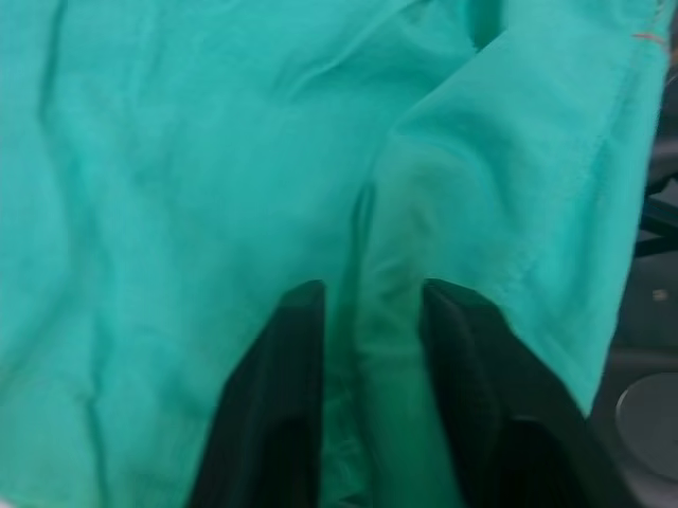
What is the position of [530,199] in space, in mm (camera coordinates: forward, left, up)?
(101, -46, 14)

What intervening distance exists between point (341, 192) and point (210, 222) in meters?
0.039

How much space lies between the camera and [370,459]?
0.085 metres

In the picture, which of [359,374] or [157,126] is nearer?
[359,374]

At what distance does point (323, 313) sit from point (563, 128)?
78mm

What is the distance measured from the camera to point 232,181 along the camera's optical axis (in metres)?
0.123

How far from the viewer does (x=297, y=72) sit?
12.6 cm

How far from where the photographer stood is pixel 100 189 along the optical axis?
124 mm

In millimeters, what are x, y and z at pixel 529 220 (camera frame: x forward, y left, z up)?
(100, -46, 9)

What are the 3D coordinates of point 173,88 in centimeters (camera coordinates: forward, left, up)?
(13.1, 5.3, 5.3)

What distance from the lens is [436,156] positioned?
108 millimetres

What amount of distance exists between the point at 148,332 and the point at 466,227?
87 millimetres

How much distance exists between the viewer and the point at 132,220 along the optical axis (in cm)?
12.0

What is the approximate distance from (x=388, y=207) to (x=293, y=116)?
0.045 meters

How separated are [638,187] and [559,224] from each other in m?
0.019

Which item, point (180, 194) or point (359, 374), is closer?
point (359, 374)

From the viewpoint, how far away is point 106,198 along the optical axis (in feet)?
0.404

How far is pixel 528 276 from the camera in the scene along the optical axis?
100 mm

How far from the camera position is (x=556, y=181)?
0.101 metres

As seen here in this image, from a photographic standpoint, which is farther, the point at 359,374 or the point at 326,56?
the point at 326,56

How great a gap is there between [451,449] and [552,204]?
0.206 ft
